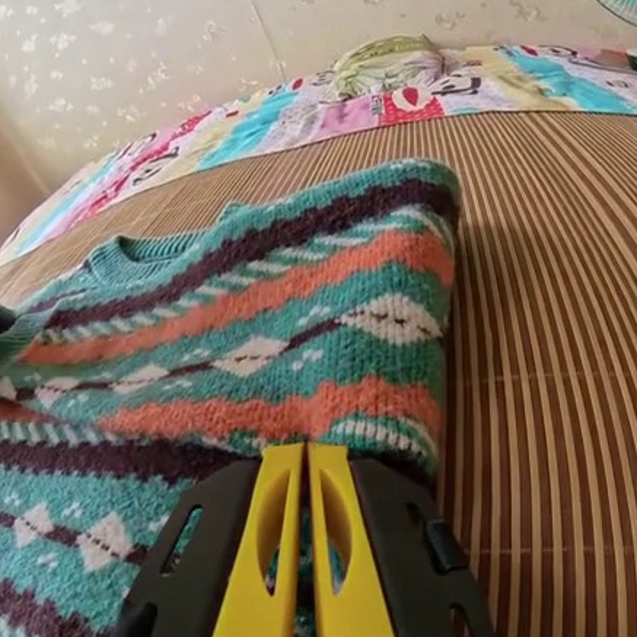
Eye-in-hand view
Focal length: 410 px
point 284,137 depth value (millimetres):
758
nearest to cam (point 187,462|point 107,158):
point 187,462
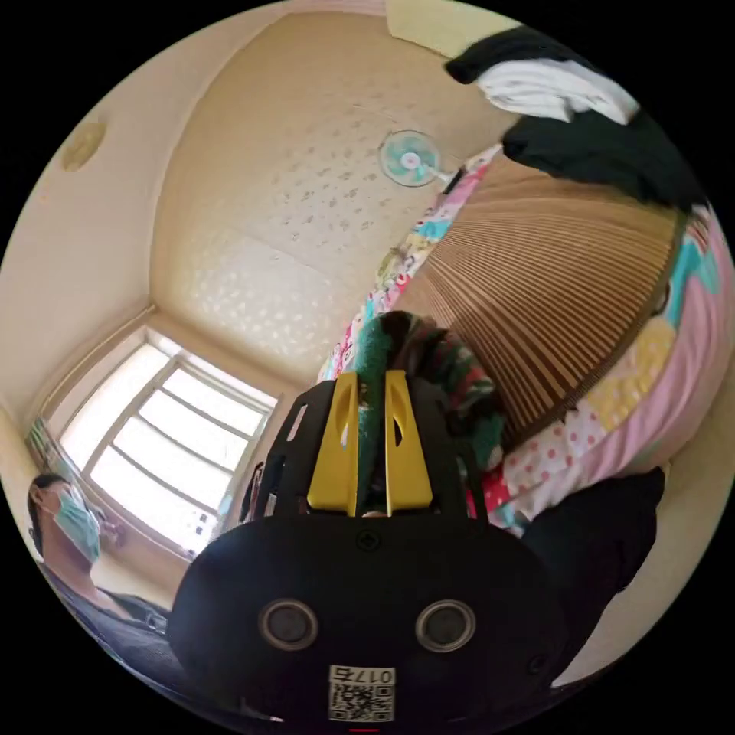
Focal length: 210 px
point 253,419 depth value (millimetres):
2208
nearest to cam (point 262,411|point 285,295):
point 285,295
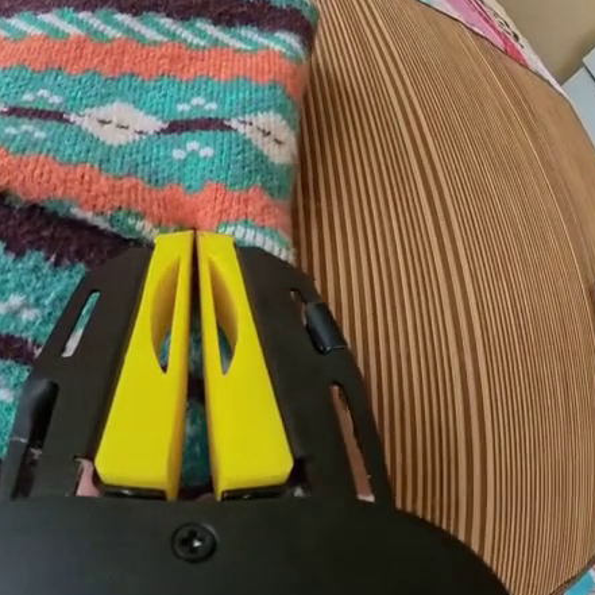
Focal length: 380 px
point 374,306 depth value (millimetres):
242
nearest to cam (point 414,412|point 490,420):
point 414,412
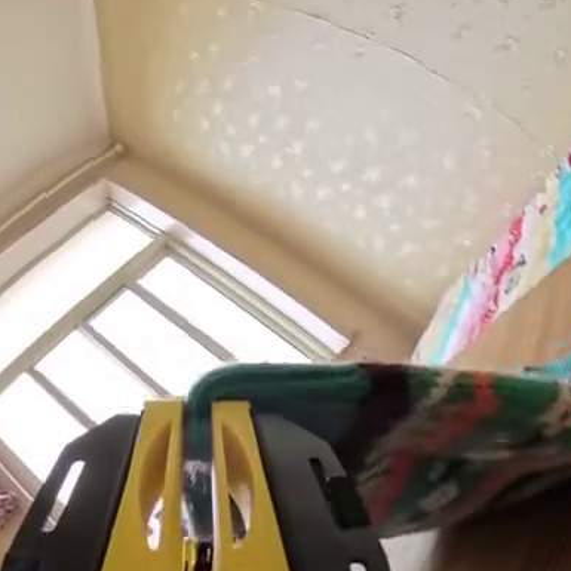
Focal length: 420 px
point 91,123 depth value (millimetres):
2810
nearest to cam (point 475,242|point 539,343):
point 539,343
